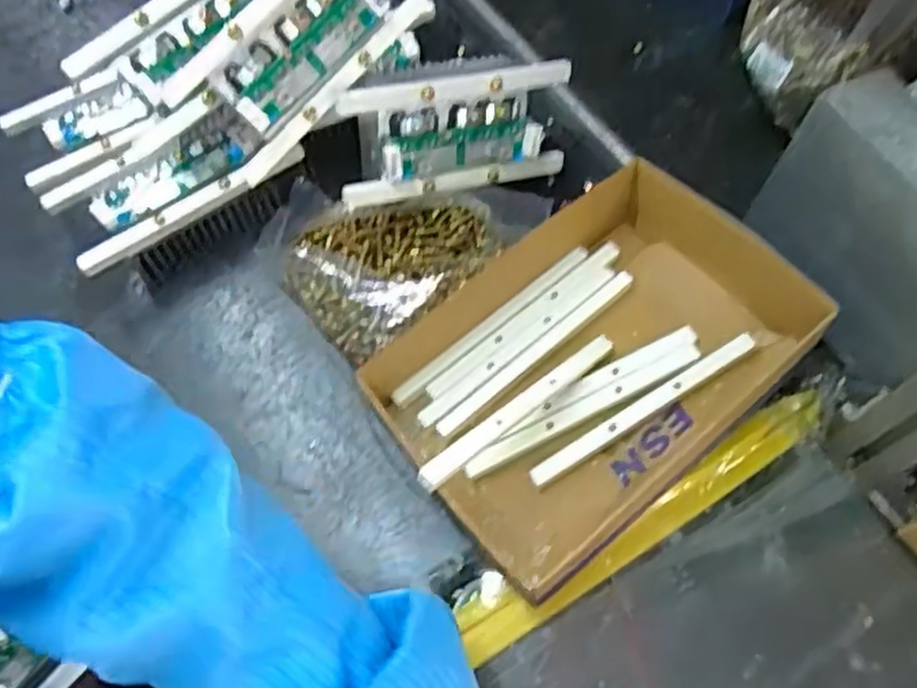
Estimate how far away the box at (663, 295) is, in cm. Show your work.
Endpoints: (443, 501), (752, 231)
True size ≈ 27.5 cm
Apparent size = √((752 - 443)² + (501 - 231)²) = 410 px
Focal length ≈ 740 px
Depth = focal length · true size / apparent size = 740 · 27.5 / 410 = 49.6 cm
